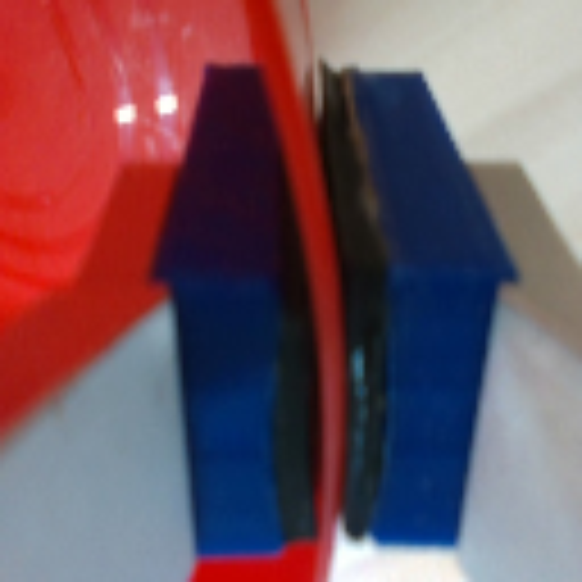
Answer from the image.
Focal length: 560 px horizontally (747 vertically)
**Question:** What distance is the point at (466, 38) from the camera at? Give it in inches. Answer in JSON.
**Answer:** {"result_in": 5}

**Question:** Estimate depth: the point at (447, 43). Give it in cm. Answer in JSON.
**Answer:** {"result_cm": 13}

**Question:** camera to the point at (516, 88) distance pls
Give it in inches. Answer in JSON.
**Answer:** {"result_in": 5}

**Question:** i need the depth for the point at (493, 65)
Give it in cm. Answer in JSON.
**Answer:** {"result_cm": 13}

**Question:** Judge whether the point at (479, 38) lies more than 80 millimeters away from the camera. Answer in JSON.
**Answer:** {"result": true}

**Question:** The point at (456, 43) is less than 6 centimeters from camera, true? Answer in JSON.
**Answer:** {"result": false}

